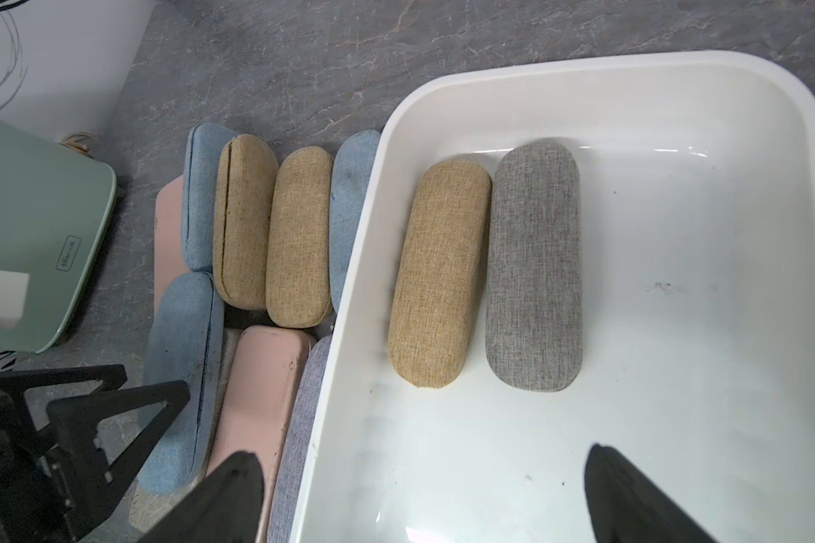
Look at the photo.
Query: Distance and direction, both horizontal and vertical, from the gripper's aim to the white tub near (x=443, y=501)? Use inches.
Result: 0.5 inches right, then 6.9 inches down
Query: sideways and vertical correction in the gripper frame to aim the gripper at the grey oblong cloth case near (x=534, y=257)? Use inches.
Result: 2.8 inches right, then 1.0 inches down
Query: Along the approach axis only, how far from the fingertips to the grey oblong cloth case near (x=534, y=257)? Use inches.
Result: 6.2 inches
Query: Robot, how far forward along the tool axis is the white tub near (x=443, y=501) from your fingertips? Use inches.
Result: 4.0 inches
